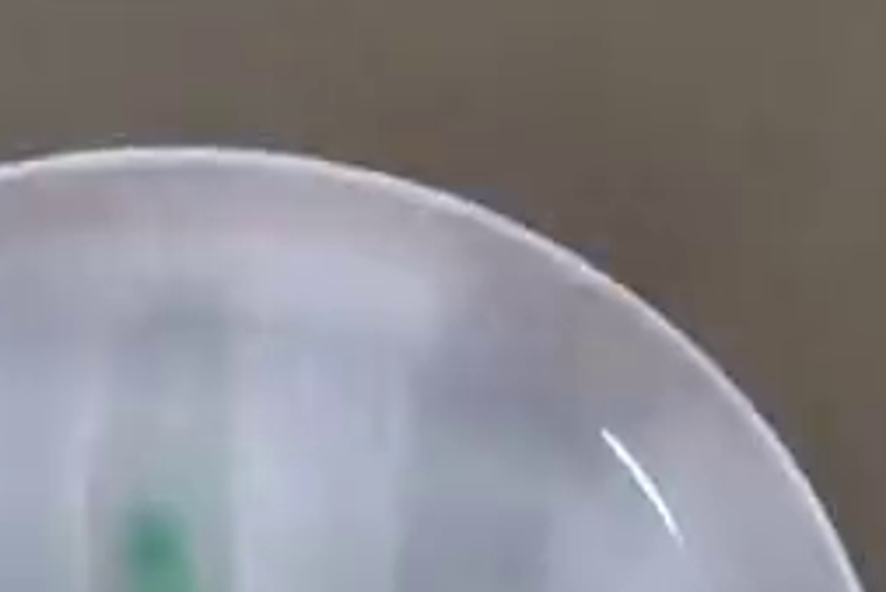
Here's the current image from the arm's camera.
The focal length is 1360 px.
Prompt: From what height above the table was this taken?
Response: 17.0cm.

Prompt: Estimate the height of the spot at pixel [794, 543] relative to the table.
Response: 1.7cm.

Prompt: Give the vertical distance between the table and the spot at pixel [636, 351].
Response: 1.6cm.

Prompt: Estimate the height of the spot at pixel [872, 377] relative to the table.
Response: 0.0cm.

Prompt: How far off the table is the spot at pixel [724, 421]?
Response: 1.8cm.

